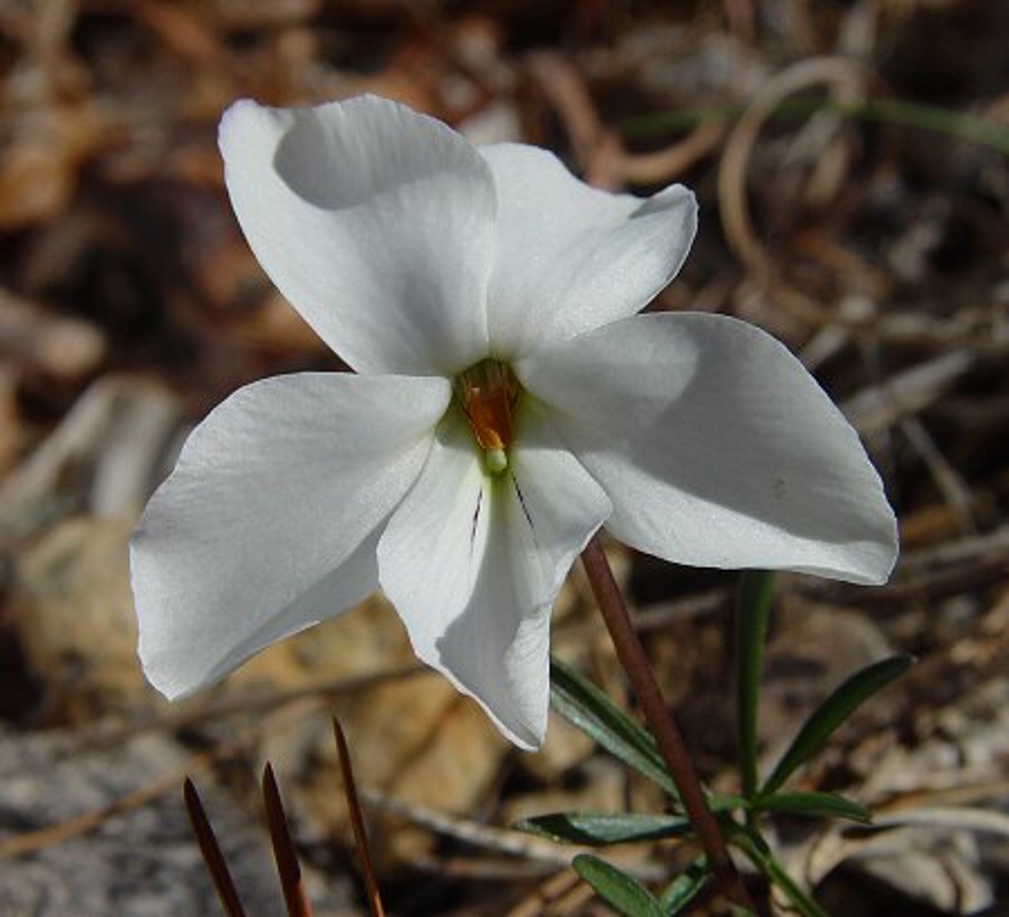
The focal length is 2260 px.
The distance between the lens and the flower petal located at [718, 449] is 9 cm.
The camera's distance to the flower center comes out to 10 cm.
In the real scene, pixel [485, 644] and the flower center located at [489, 409] are separated by 1 cm, point to point.
Between pixel [485, 644] and pixel [931, 732], the one more in the foreground is pixel [485, 644].
